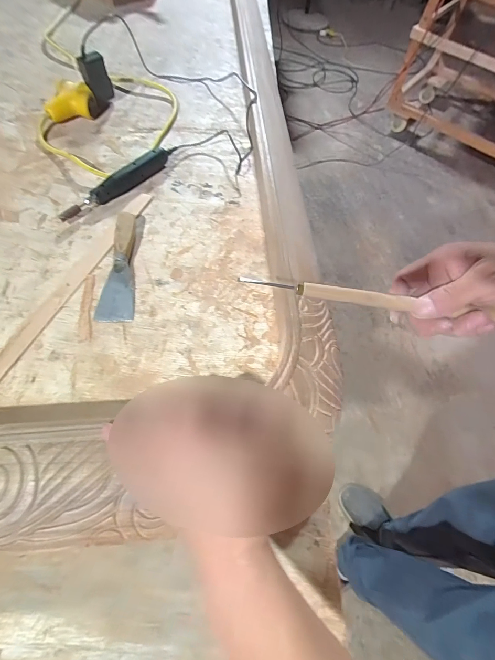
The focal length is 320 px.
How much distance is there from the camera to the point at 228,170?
0.54 metres

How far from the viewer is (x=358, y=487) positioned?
1080 millimetres

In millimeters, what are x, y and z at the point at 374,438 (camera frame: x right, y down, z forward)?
(468, 401, 1188)

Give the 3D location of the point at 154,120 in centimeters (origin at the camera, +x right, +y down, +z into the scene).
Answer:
(-17.7, -40.0, 61.4)

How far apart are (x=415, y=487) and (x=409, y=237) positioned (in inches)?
52.58

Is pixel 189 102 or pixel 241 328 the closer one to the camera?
pixel 241 328

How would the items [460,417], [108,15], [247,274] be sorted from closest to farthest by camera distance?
[247,274] → [108,15] → [460,417]

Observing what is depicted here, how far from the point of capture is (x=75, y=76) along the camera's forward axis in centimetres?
65.0

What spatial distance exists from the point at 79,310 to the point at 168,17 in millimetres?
980

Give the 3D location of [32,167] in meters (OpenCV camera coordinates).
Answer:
(-0.354, -0.267, 0.528)

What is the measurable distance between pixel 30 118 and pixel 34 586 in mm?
719

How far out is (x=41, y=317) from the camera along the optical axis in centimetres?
38.6

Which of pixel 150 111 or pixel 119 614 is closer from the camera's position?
pixel 119 614

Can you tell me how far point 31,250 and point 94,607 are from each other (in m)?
0.41

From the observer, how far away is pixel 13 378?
34.8 centimetres

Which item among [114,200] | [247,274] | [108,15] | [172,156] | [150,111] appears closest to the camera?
[247,274]

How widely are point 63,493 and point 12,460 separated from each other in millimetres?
52

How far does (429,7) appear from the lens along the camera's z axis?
1.75m

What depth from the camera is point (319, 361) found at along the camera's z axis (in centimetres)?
33.8

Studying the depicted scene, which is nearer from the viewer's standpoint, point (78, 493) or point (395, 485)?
point (78, 493)

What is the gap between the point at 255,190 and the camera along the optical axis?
0.52 meters

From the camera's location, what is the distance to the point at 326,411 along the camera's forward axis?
31.9 cm

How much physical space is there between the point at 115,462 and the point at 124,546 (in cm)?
7.5
